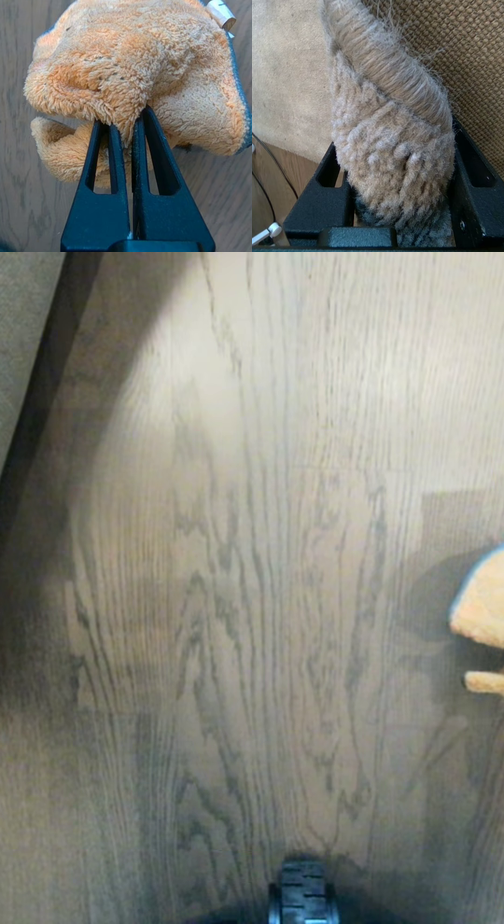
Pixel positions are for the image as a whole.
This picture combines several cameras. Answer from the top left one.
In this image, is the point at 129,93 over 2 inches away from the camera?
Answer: Yes.
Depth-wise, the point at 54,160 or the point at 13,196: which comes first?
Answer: The point at 54,160.
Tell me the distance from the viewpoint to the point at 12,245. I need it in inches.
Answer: 17 inches.
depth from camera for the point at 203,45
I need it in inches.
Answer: 5 inches.
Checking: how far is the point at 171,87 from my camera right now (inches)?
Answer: 5 inches.
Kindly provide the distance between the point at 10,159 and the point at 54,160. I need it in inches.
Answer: 11 inches.
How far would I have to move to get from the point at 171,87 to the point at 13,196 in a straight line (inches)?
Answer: 14 inches.
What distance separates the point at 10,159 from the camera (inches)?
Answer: 14 inches.
